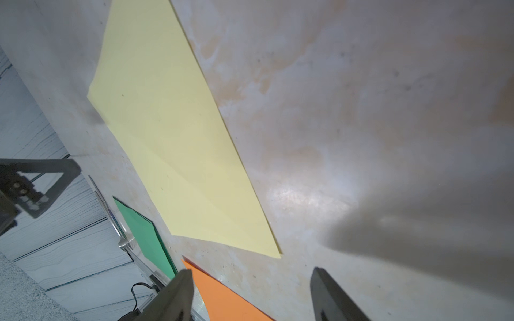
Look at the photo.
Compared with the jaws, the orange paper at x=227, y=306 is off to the left.
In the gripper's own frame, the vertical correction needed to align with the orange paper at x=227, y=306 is 0.211 metres down.
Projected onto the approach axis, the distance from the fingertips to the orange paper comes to 0.096 metres.
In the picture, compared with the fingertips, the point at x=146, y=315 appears lower.
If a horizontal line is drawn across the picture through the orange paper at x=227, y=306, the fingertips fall above it.
